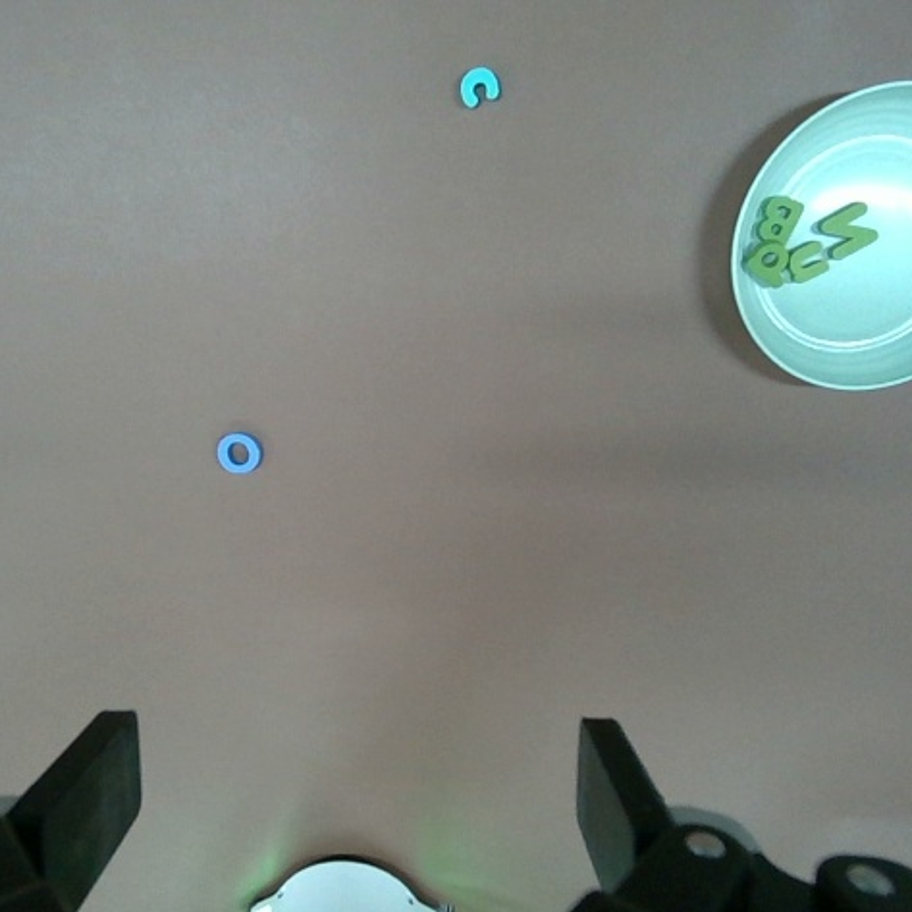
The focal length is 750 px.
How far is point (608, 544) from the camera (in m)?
0.60
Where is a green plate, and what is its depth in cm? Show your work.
Location: (874, 249)
Opposite edges: (875, 87), (875, 386)
Size in pixels = 386 - 87 = 299 px
Real size: about 19.6 cm
Distance = focal length * real size / size in pixels = 750 * 19.6 / 299 = 49.2 cm
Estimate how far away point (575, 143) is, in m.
0.51
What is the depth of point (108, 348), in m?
0.56
